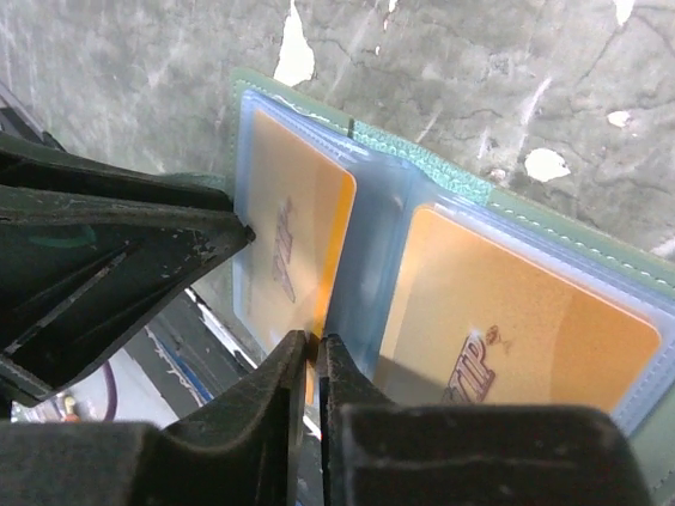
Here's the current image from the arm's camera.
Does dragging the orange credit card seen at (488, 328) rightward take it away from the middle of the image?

yes

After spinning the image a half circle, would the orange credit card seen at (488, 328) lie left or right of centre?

left

